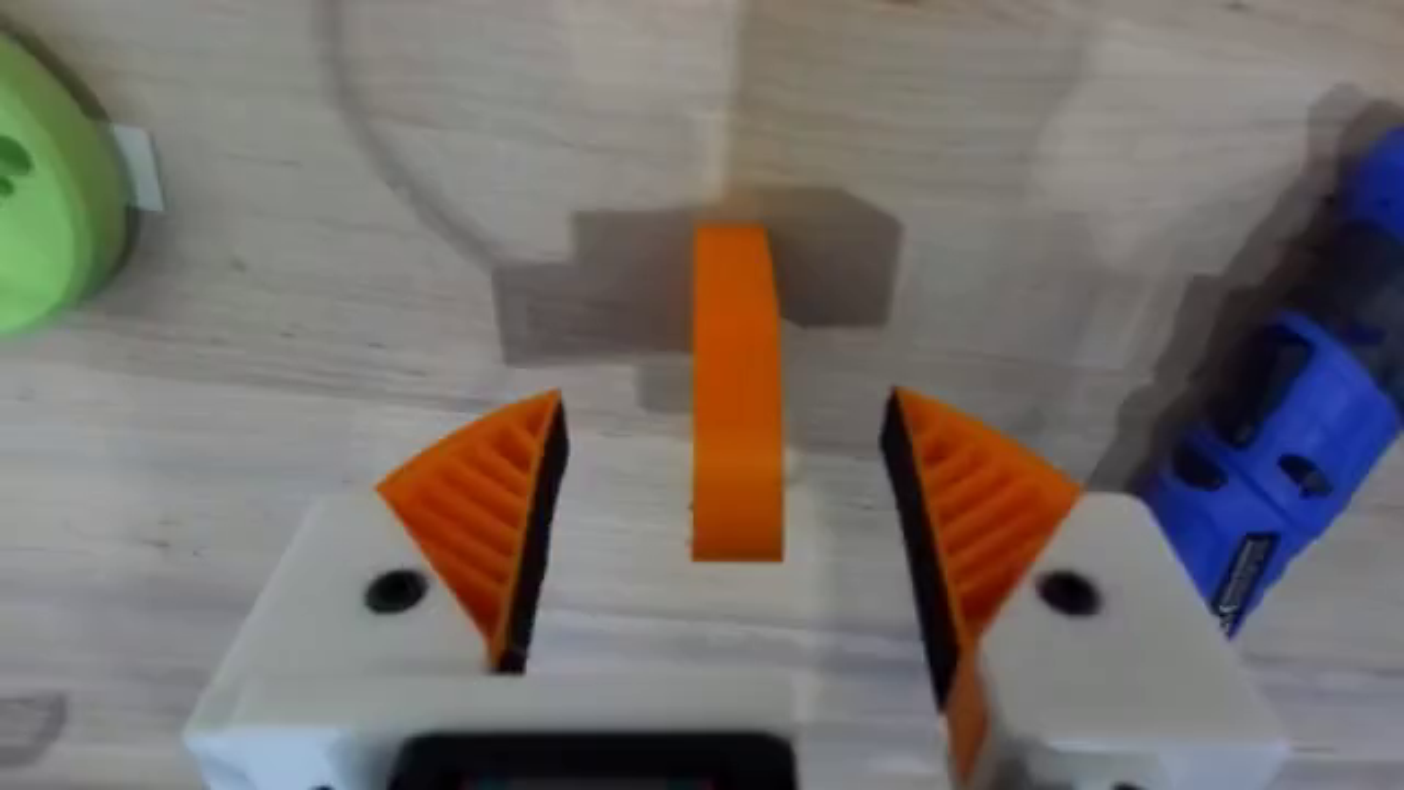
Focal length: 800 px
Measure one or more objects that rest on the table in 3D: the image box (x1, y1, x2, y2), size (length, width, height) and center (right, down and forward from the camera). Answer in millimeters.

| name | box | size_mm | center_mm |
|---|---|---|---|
| orange rectangular block | [693, 226, 783, 562] | [40, 19, 89] | [7, -9, 193] |

